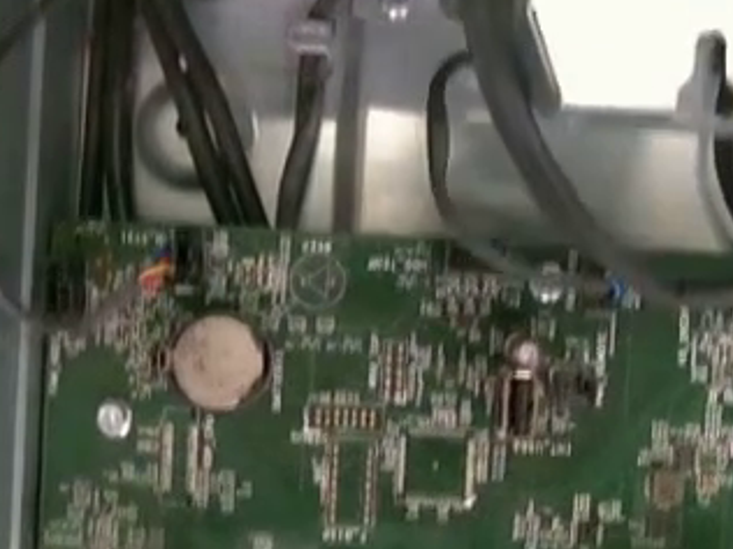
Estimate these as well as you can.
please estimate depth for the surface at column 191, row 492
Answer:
20.3 cm
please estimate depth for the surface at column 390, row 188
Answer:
21.9 cm
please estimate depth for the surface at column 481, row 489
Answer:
20.0 cm
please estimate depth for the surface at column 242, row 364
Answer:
19.8 cm
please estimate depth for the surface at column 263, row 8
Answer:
22.5 cm
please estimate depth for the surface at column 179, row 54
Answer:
21.6 cm
